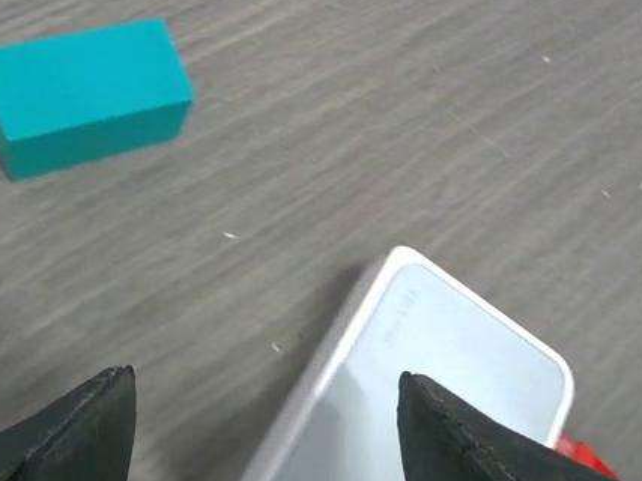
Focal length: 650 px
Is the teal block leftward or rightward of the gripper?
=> Left.
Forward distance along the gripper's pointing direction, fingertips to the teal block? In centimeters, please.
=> Approx. 6.4 centimetres.
